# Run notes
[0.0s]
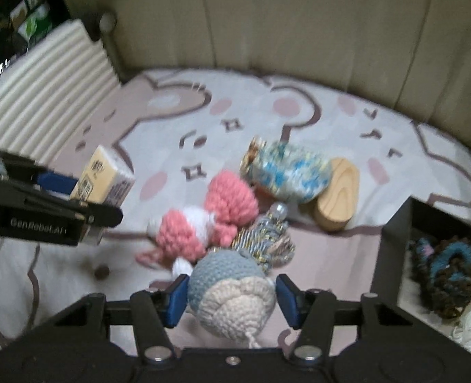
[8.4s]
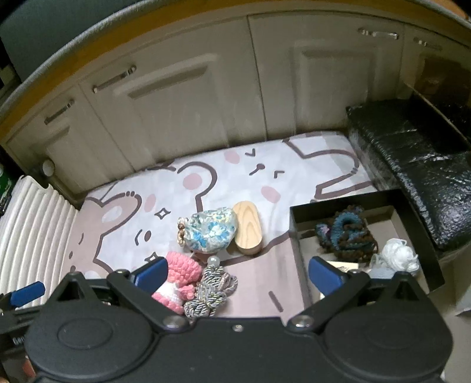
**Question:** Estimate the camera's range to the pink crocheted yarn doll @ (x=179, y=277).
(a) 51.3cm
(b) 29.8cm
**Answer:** (b) 29.8cm

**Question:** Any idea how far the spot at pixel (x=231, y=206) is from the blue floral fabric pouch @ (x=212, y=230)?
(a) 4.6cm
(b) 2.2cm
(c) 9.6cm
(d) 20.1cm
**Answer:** (c) 9.6cm

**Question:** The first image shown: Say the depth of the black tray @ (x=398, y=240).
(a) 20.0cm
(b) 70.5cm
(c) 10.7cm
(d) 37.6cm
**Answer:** (a) 20.0cm

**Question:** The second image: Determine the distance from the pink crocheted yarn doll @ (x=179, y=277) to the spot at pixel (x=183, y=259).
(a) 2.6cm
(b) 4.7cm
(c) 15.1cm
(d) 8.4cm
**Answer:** (a) 2.6cm

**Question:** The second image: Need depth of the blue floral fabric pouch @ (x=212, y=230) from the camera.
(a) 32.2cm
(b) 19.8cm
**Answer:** (a) 32.2cm

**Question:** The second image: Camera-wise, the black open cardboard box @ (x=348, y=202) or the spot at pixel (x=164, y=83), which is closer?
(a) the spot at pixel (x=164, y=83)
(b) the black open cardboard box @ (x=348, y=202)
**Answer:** (b) the black open cardboard box @ (x=348, y=202)

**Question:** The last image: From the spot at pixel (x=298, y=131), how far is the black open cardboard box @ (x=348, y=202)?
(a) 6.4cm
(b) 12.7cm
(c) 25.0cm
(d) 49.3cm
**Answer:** (c) 25.0cm

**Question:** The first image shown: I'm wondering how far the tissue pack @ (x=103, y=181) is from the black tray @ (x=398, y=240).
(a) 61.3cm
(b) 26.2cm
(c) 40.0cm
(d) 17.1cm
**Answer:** (b) 26.2cm

